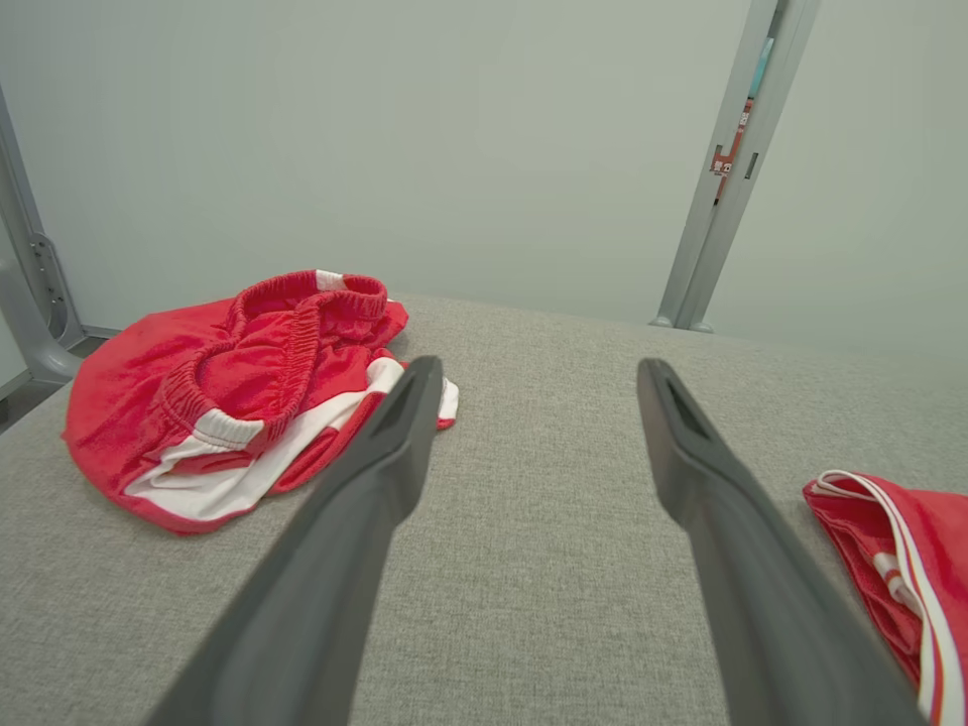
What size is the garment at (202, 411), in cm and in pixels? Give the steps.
True span ≈ 19.6 cm
Opposite edges: (82, 472), (404, 309)
Span in pixels = √((404 - 82)² + (472 - 309)²) = 361 px
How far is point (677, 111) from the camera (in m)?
0.624
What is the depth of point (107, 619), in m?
0.184
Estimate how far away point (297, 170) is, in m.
0.676
